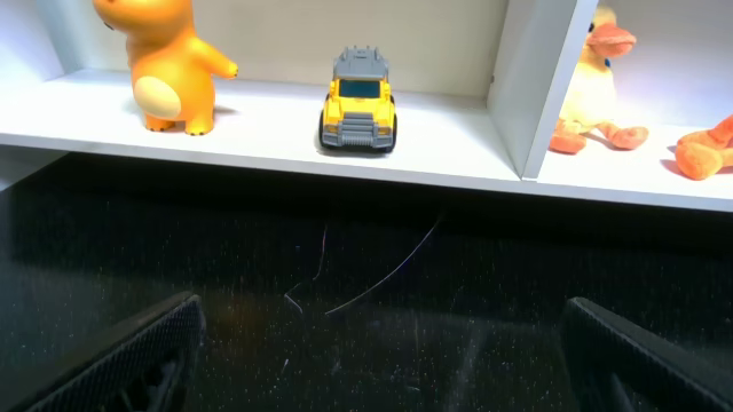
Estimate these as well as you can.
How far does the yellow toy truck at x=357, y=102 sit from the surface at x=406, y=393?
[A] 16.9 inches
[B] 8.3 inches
B
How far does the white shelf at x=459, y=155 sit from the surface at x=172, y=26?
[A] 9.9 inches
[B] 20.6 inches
A
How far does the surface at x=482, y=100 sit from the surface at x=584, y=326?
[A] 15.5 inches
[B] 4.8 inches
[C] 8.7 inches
A
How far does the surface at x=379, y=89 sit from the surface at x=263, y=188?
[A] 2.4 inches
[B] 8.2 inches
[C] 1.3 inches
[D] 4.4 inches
B
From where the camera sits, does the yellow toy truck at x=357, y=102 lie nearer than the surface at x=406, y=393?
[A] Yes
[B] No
B
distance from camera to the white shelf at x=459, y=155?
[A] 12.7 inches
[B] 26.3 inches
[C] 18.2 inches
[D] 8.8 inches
A
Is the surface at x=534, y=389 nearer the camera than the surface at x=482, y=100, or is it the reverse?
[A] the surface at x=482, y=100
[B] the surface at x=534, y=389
B
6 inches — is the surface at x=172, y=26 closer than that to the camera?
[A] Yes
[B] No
B
